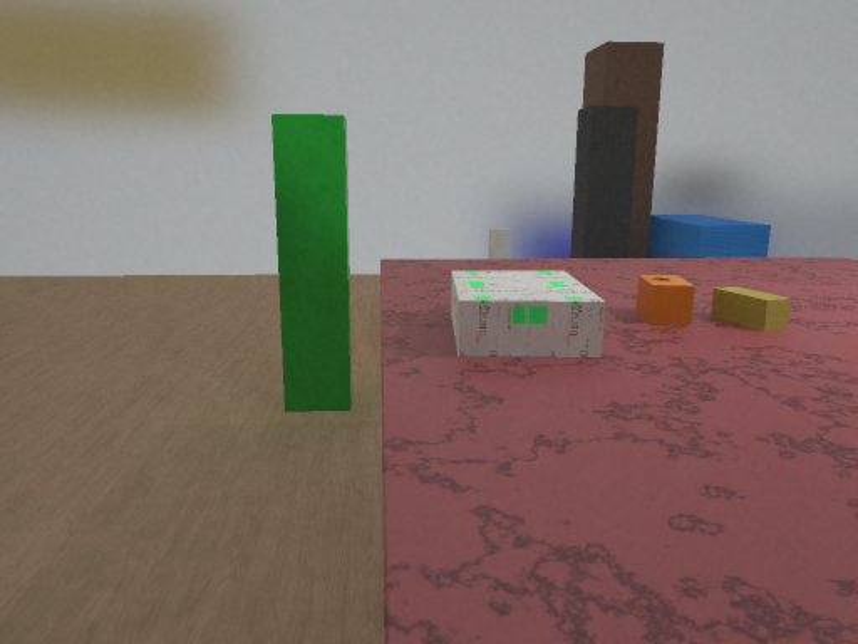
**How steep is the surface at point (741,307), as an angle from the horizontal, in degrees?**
90°

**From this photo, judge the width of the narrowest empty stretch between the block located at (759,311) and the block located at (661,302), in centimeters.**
4.3 cm

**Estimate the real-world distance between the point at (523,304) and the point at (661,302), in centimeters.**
27.1 cm

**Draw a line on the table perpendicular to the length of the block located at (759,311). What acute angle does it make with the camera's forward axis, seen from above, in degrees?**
70°

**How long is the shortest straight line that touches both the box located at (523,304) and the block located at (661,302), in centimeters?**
10.8 cm

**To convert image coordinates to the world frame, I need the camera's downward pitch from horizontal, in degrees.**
13°

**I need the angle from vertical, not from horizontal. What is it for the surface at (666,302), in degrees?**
0°

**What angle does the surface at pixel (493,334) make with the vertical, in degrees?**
0°

